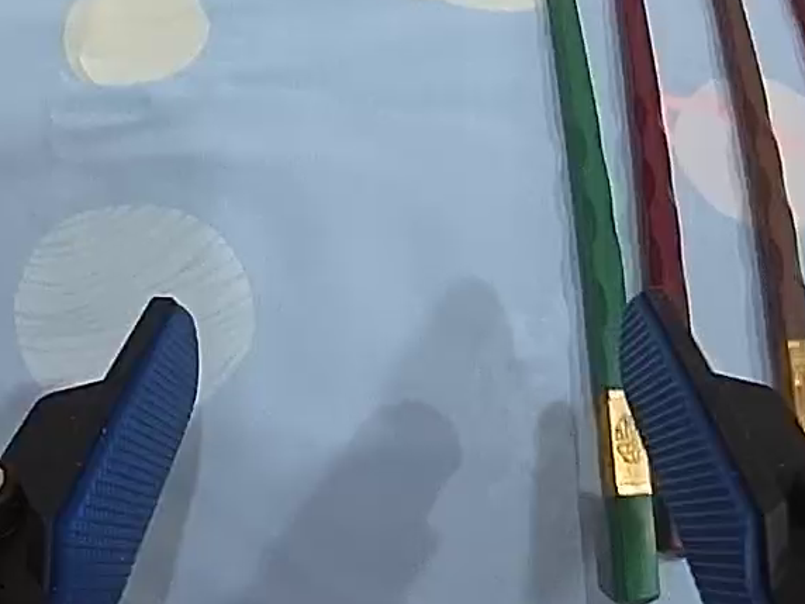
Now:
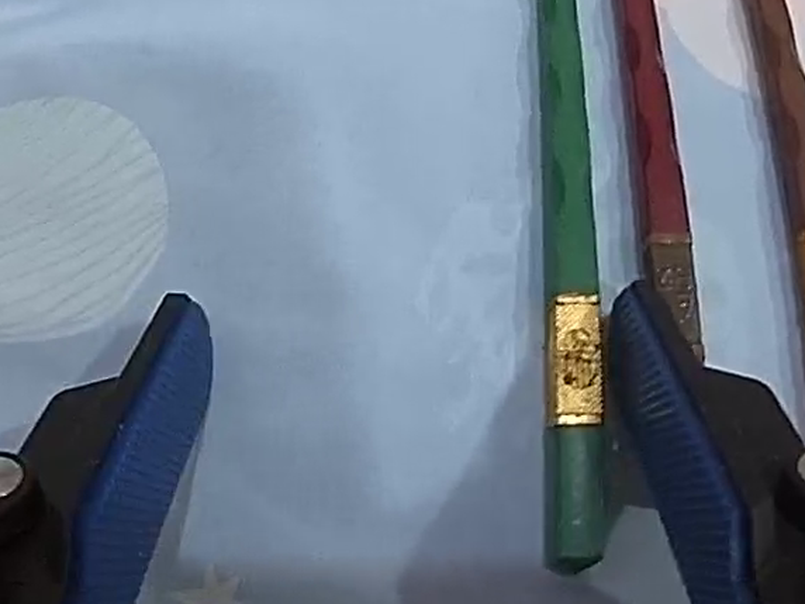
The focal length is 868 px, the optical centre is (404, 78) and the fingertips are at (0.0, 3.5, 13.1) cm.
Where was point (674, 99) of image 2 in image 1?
[682, 228]
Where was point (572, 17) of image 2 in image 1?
[599, 154]
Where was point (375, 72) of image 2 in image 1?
[430, 198]
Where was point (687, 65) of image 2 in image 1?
[692, 198]
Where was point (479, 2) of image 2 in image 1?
[517, 140]
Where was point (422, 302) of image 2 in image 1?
[471, 397]
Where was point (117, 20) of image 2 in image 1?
[195, 136]
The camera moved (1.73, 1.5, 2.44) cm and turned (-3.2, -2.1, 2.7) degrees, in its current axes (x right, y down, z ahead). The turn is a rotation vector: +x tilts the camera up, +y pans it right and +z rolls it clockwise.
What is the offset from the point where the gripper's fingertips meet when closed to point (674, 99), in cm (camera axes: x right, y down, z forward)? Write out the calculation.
In image 1: (682, 228)
Lens distortion: too large to triangulate
Depth by eye ≈ 14.5 cm
Right of the camera ≈ 4.7 cm
Down from the camera ≈ 0.4 cm
From the fingertips = (right, down, depth) - fingertips = (4.7, 0.4, 14.5) - (0.0, 3.5, 13.1) = (4.7, -3.1, 1.4) cm
If I closed now, would that point be between the fingertips? no
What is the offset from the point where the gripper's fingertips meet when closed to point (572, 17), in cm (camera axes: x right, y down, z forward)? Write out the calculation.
In image 1: (599, 154)
Lens distortion: small
Corrected for the turn = (599, 154) rotated by (3.2, 2.1, -2.7) degrees = (634, 96)
Shift in y = 96 - 17 = 79 px
Pixels from centre = 96 - 78 = 18 px
Depth = (focal length * move down - pixels from centre * move ahead) / shift = (868 * 1.5 - 18 * 2.44) / 79 = (1302 - 43.92) / 79 = 1258.08 / 79 = 15.9 cm
Right of the camera = (x - centre x) * depth / focal length = (572 - 404) * 15.9 / 868 = 3.1 cm
Down from the camera = (y - centre y) * depth / focal length = (17 - 78) * 15.9 / 868 = -1.1 cm
From the fingertips = (right, down, depth) - fingertips = (3.1, -1.1, 15.9) - (0.0, 3.5, 13.1) = (3.1, -4.6, 2.8) cm
If I closed now, would that point be between the fingertips? no
